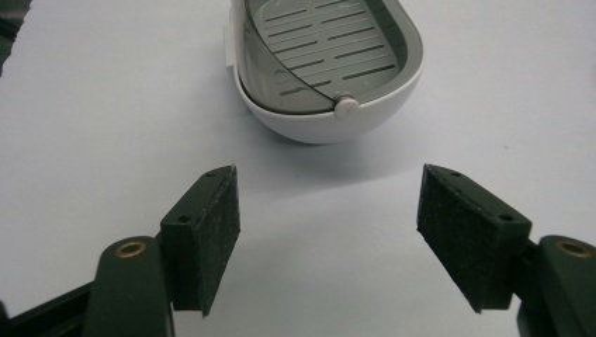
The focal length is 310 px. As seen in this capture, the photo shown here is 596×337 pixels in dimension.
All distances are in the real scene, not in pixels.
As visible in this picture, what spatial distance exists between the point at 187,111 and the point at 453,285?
0.160m

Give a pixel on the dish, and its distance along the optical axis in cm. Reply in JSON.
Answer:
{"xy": [331, 114], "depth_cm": 12.2}

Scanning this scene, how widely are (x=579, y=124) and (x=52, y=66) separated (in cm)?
34.1

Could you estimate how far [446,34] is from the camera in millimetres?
252

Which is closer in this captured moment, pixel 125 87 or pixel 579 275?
pixel 579 275

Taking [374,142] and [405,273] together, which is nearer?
[405,273]

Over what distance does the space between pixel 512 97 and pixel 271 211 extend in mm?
192

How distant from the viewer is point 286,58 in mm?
165

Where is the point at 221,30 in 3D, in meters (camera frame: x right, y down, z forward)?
(-0.056, -0.100, 0.220)

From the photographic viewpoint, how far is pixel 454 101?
204 mm

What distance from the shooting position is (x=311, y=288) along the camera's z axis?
12.5 cm

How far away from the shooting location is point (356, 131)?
0.436 feet

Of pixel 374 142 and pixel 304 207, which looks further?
pixel 374 142

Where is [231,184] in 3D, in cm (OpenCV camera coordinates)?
(-2.0, 0.5, 9.1)

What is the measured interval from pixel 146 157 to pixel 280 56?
8.7cm

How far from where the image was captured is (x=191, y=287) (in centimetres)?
6.9

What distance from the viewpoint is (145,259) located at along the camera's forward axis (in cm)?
6.2

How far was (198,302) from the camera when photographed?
6.9cm
